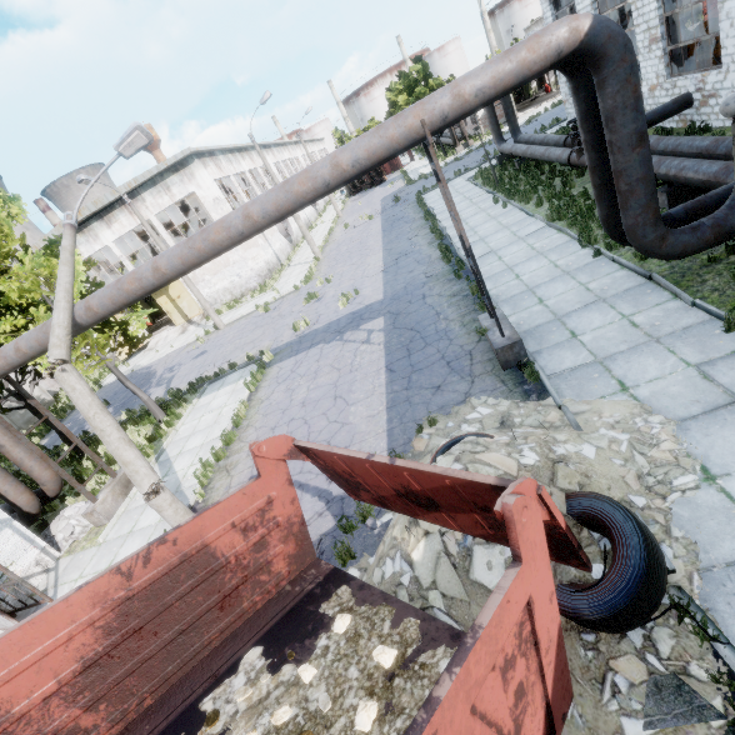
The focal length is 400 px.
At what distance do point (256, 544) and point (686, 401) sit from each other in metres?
6.39

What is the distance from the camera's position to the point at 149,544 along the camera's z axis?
3.77 metres

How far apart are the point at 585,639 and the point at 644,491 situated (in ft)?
6.90

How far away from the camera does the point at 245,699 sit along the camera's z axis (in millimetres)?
3528

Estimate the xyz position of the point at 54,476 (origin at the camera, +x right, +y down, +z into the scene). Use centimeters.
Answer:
(-985, 341, 1256)

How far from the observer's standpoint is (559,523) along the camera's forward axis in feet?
9.95

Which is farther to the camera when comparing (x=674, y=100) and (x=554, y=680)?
(x=674, y=100)

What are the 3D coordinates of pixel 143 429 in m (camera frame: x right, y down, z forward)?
(-9.00, 2.45, 16.00)

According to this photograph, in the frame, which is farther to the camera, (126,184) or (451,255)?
(126,184)

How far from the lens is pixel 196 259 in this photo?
7723 mm

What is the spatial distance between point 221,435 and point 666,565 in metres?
10.6

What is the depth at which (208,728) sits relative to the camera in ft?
11.0

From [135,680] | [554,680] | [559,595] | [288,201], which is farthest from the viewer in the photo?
[288,201]

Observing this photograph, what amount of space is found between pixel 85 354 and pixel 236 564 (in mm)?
13667

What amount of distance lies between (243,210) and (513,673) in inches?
294

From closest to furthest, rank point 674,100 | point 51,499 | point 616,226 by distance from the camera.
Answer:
point 616,226, point 51,499, point 674,100

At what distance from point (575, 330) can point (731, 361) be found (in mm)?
2790

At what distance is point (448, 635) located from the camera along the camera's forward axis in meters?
3.68

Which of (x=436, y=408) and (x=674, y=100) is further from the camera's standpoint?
(x=674, y=100)

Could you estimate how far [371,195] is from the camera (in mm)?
45454

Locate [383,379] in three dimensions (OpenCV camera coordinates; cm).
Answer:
(42, 30, 1087)

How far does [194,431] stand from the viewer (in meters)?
14.1

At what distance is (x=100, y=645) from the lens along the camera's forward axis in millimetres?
3466
